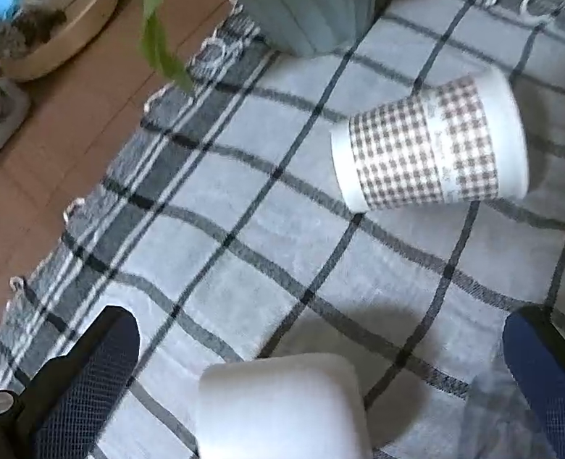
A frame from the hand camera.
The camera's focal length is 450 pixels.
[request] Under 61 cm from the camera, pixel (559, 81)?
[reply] Yes
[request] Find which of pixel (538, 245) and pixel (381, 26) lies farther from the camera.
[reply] Probably pixel (381, 26).
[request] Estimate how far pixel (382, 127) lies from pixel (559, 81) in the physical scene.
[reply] That's roughly 15.4 cm.
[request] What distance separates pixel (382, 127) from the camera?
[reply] Roughly 21.1 cm from the viewpoint.
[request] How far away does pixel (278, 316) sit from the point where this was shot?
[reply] The camera is 24.3 cm from pixel (278, 316).
